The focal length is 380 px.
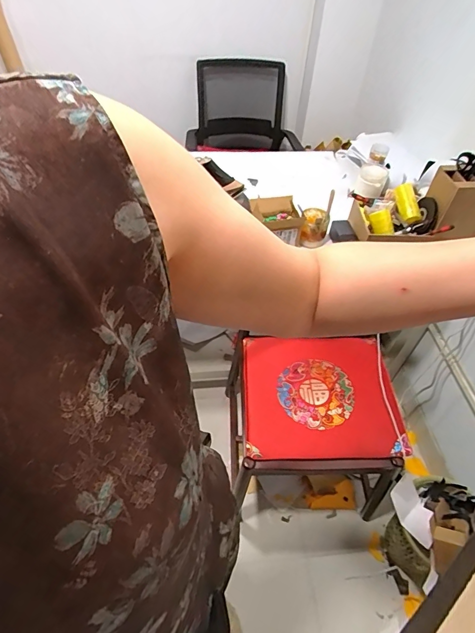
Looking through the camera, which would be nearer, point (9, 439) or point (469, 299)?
point (9, 439)

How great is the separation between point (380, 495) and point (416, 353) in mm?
563

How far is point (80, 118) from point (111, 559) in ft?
0.694

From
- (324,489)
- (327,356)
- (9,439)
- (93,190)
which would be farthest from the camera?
(324,489)

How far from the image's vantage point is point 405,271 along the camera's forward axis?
0.312m

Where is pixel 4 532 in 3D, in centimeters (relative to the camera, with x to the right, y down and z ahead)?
(-9.7, 9.0, 15.6)

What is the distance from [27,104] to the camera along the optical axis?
0.536ft

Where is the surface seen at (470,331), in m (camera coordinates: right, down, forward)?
(0.699, 0.044, 1.131)

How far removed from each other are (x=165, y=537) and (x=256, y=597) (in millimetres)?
1182

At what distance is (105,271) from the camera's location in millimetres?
180

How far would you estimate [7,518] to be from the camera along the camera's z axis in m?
0.156

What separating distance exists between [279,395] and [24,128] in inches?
40.08

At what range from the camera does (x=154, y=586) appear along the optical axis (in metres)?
0.208

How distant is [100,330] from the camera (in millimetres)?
176

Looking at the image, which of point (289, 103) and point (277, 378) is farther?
point (289, 103)

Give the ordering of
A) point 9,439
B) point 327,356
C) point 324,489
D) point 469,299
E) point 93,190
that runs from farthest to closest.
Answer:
1. point 324,489
2. point 327,356
3. point 469,299
4. point 93,190
5. point 9,439

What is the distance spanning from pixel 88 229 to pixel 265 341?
105.9 centimetres

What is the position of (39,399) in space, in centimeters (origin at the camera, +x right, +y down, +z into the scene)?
(-8.6, 3.6, 16.3)

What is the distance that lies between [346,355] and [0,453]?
3.717 feet

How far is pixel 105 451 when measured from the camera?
0.186 metres

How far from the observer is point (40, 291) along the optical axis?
0.159 metres

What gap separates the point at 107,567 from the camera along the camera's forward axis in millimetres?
186

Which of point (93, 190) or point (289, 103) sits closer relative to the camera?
point (93, 190)
